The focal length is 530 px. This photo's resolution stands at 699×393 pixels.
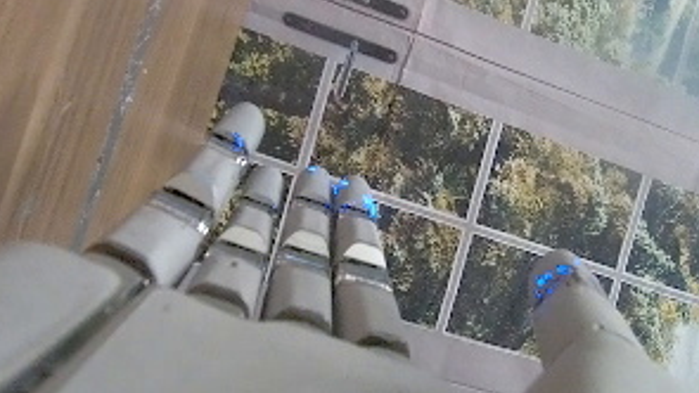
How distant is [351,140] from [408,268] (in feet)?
0.483

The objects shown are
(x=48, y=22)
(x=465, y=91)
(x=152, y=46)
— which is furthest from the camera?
(x=465, y=91)

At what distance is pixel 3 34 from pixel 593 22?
0.597 m

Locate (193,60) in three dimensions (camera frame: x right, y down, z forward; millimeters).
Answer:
(-118, -96, 415)

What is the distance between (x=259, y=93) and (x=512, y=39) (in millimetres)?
290

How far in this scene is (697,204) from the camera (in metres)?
0.624

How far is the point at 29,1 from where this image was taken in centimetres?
18.6

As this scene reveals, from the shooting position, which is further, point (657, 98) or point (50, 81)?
point (657, 98)

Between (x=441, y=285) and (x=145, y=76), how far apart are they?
15.46 inches

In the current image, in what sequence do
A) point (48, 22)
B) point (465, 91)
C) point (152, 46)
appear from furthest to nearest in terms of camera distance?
point (465, 91), point (152, 46), point (48, 22)

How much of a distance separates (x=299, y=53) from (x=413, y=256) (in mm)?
242

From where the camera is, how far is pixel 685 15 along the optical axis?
60.9 cm

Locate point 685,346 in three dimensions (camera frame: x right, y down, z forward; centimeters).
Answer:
(42.3, 17.4, 63.5)

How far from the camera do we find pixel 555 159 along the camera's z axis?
607 millimetres

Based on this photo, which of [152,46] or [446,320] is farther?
[446,320]

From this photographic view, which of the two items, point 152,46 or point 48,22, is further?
point 152,46

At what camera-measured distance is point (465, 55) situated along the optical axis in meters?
0.590

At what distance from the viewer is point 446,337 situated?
0.602 metres

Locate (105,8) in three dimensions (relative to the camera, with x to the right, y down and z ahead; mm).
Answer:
(-106, -77, 241)

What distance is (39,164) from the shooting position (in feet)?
0.753

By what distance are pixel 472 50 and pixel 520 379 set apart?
360 mm

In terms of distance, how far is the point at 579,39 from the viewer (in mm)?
601

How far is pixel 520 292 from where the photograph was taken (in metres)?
0.611
